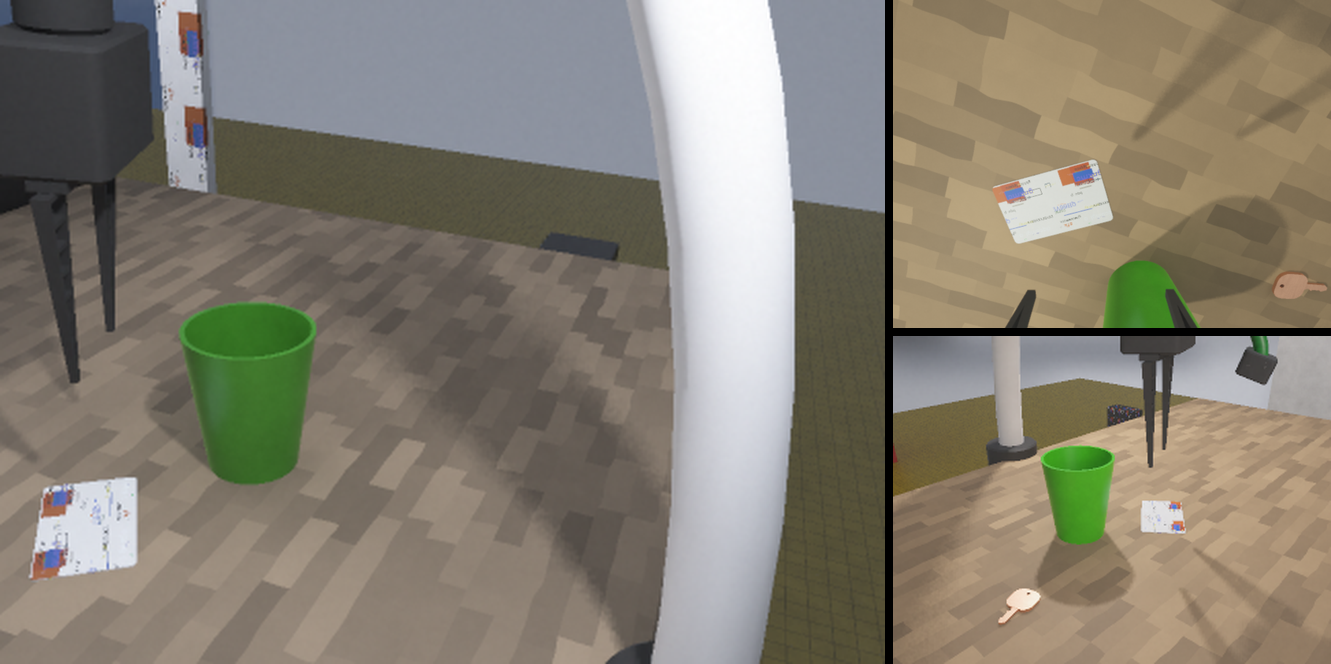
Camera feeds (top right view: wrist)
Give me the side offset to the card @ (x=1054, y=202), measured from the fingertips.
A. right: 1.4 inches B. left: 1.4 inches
B.
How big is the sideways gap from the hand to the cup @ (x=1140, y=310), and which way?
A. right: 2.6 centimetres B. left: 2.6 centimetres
A.
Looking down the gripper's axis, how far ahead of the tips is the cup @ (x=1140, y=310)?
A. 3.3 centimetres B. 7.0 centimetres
A.
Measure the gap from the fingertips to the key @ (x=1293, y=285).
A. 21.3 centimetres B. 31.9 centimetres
A.
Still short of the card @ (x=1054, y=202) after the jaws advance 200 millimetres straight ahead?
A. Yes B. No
B.
